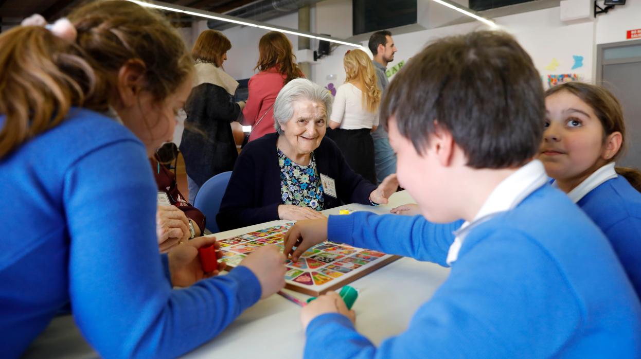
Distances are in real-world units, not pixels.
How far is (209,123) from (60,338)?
7.66 ft

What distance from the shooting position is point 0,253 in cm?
57

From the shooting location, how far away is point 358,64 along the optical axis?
3588mm

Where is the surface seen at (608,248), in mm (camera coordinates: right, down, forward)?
(420, 100, 642)

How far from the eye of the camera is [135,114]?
2.47 ft

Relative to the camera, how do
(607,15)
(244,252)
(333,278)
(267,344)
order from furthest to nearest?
(607,15) → (244,252) → (333,278) → (267,344)

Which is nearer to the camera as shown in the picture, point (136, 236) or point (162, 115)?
point (136, 236)

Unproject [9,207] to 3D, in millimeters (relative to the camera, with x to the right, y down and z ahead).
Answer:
(-402, 36, 568)

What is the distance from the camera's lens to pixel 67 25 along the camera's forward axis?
0.65 meters

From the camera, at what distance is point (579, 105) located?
4.20ft

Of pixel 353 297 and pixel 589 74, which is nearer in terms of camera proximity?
pixel 353 297

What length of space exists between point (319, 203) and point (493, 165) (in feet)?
4.82

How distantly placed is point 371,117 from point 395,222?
2590 millimetres

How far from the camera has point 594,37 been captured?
5.75 metres

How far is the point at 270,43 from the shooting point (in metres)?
3.00

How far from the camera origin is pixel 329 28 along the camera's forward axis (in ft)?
28.2

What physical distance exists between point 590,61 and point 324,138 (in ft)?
16.8

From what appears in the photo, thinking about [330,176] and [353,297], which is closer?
[353,297]

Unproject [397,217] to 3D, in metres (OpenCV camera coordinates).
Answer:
(0.22, 0.11, 1.25)

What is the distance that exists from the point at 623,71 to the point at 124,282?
6765mm

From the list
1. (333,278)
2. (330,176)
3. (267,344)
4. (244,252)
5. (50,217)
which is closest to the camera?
(50,217)

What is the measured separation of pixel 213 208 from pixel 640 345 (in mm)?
1739

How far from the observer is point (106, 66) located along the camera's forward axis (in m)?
0.68
